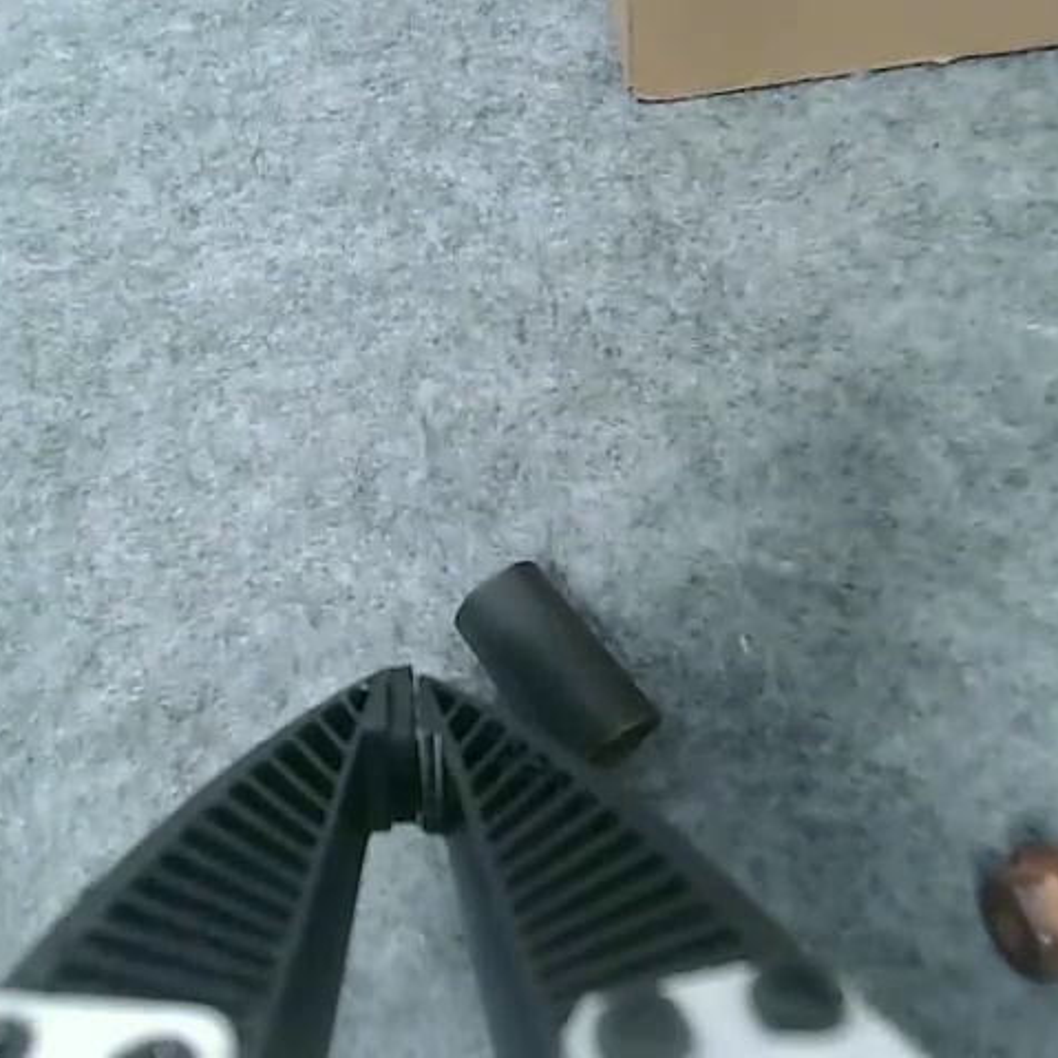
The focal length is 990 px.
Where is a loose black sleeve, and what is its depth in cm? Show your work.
Pixel: (555, 663)
Opposite edges: (480, 584), (623, 757)
Size in pixels = √((623 − 480)² + (757 − 584)²) = 224 px
Physical size ≈ 3.6 cm
Depth = focal length × physical size / size in pixels = 990 × 3.6 / 224 = 15.9 cm
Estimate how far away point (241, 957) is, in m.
0.085
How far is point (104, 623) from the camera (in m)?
0.190
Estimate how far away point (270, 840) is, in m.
0.099
